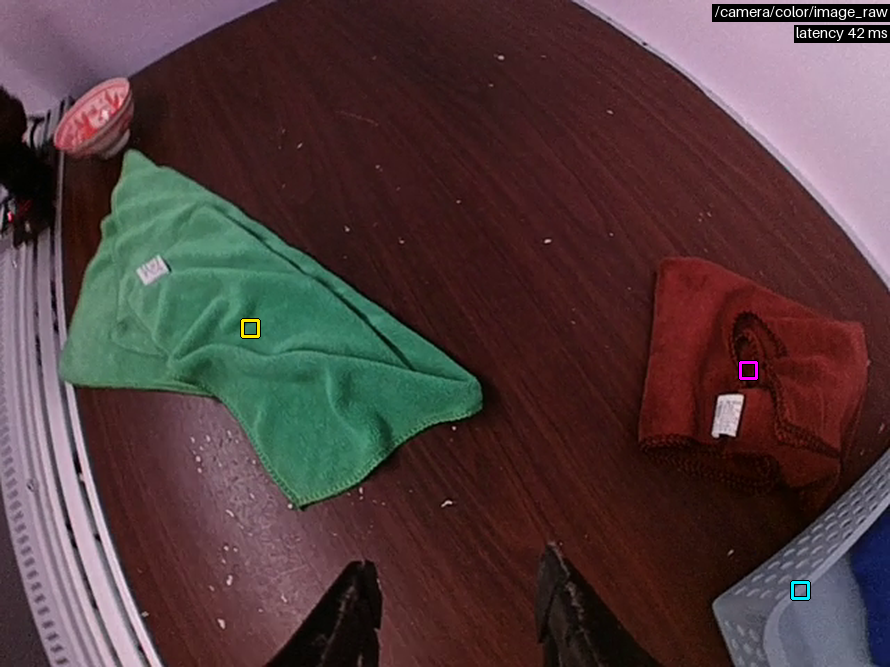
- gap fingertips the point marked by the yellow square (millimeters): 277
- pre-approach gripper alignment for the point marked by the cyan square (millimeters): right by 175, down by 101
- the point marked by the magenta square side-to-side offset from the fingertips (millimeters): right by 202
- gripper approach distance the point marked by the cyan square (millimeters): 40
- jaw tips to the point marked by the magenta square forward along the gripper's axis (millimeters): 184
